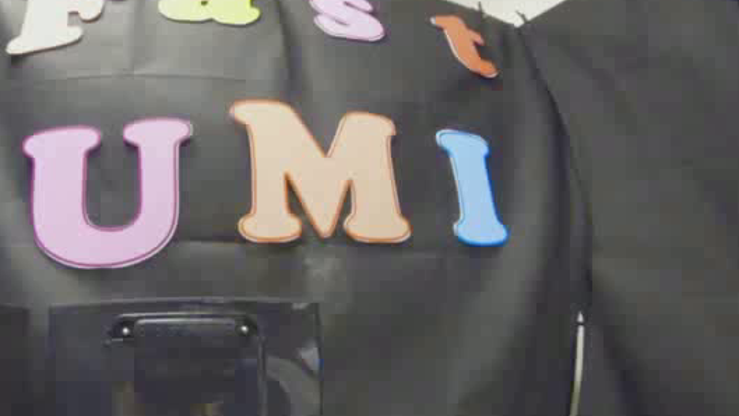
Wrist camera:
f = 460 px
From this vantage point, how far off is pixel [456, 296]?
About 0.871 m
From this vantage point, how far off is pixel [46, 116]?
About 0.681 m
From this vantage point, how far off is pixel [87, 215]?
About 0.649 m
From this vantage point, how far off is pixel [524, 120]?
About 1.168 m
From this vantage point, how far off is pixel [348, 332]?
About 0.754 m
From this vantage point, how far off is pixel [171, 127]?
About 0.760 m
